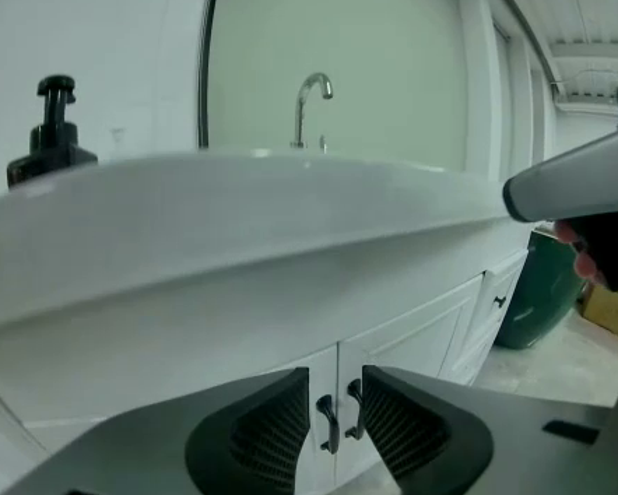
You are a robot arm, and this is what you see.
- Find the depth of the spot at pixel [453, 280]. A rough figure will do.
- Maybe 23 cm.
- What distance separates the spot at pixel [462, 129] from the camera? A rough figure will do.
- Around 107 cm.
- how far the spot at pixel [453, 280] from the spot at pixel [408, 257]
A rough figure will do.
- About 12 cm.
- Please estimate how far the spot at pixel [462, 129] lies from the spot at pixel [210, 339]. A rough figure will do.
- About 163 cm apart.
